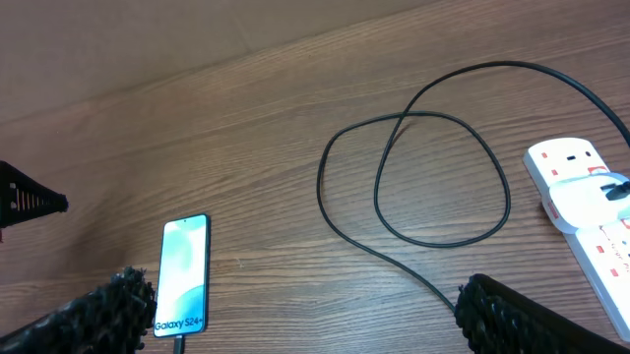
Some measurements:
Prompt: how far the white socket strip @ (581, 187) from gripper fingers
(1) 3.1 inches (2) 13.1 inches (3) 6.4 inches (4) 26.8 inches
Response: (2)

Prompt: distance left right from fingers to the white charger @ (600, 192)?
(1) 10.5 inches left (2) 10.5 inches right
Response: (2)

Prompt: What is the remaining forward travel for the fingers to reach the white charger @ (600, 192)?
(1) 7.6 inches (2) 3.9 inches (3) 14.8 inches (4) 28.9 inches
Response: (1)

